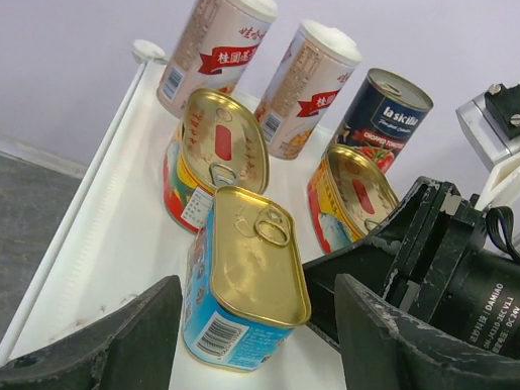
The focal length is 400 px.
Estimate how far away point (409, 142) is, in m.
0.703
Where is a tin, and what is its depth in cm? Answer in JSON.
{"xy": [246, 294], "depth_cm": 18.3}
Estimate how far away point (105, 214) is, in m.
0.243
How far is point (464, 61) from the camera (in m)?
0.605
